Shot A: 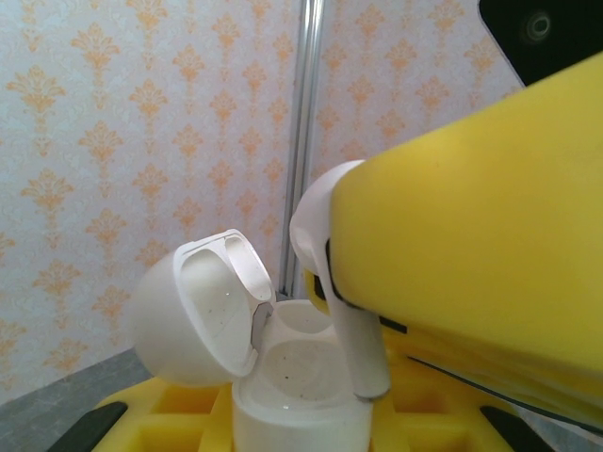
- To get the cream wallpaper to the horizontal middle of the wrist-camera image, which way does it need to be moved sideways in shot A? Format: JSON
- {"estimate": "right"}
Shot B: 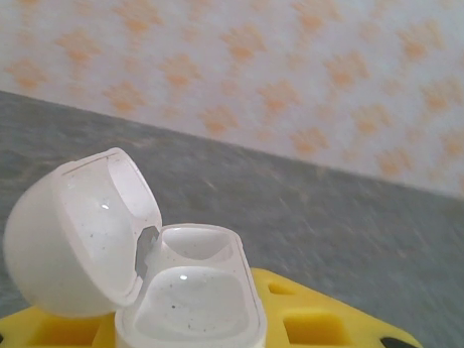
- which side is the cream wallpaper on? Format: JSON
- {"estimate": "right"}
